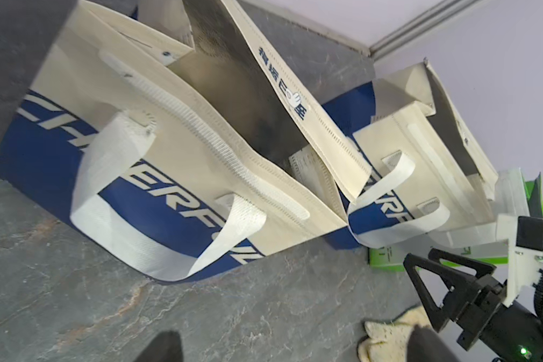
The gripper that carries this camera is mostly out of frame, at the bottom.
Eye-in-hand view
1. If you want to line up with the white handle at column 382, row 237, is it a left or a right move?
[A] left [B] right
[B]
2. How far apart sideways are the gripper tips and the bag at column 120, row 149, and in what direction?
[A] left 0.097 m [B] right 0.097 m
[A]
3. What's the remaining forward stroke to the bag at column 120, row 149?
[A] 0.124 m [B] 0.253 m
[A]
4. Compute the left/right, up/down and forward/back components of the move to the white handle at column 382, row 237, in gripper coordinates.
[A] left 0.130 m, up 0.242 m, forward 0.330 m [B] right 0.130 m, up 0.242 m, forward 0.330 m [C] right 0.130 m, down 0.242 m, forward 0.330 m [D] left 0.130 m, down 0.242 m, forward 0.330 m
[C]
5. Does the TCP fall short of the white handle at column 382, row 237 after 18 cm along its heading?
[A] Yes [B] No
[A]
